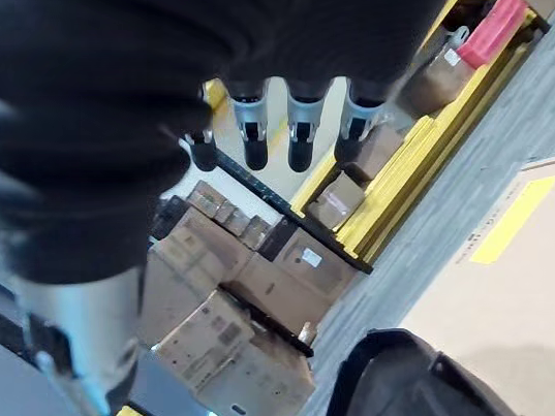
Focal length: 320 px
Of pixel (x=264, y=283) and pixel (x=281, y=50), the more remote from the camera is pixel (x=264, y=283).
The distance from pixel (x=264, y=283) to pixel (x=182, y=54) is 60.8 inches.
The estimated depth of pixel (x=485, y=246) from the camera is 17.6 inches.
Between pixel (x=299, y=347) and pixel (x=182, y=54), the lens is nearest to pixel (x=182, y=54).
